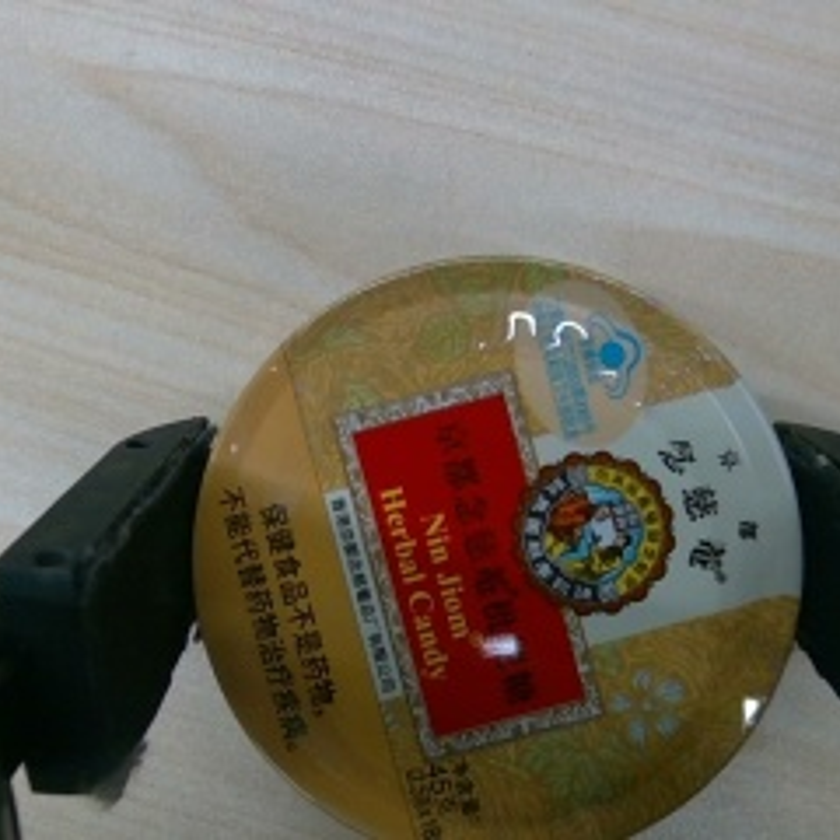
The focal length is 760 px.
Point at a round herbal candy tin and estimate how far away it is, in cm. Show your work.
Location: (498, 533)
Opposite edges: (197, 547), (799, 547)
Size in the image = 799 - 197 = 602 px
True size ~ 6.3 cm
Depth = focal length * true size / size in the image = 760 * 6.3 / 602 = 8.0 cm
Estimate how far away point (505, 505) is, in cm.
7.7
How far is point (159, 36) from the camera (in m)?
0.117
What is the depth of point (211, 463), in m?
0.080
